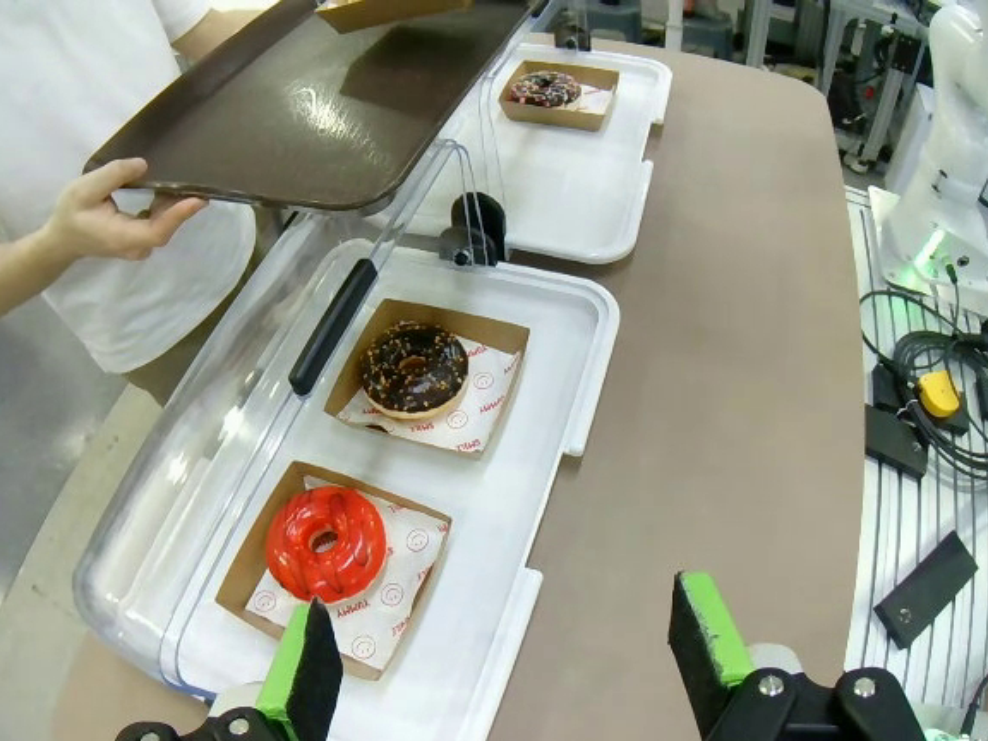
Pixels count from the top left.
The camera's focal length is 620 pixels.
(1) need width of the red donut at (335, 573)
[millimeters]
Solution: Best guess: 91 mm.
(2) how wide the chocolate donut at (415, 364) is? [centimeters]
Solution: The chocolate donut at (415, 364): about 9.1 cm.
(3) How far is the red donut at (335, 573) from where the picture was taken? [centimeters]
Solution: Approximately 43.0 cm.
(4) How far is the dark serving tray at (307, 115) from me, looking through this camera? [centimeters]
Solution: 40.8 cm from the camera.
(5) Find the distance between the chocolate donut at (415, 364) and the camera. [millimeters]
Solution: It's 526 mm away.
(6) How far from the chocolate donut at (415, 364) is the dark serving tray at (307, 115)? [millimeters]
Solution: I'd say 223 mm.
